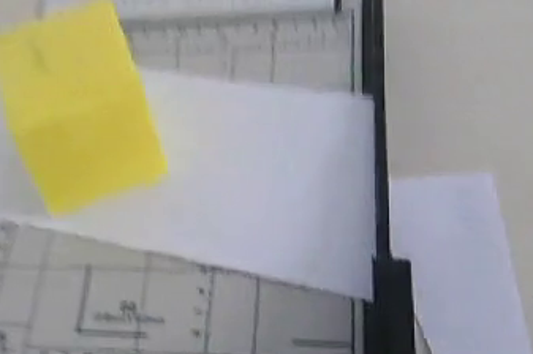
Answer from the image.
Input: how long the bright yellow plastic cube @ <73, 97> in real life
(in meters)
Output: About 0.086 m.
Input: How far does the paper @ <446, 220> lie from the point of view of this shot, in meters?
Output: About 0.374 m.
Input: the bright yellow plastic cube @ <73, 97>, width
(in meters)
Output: About 0.058 m.
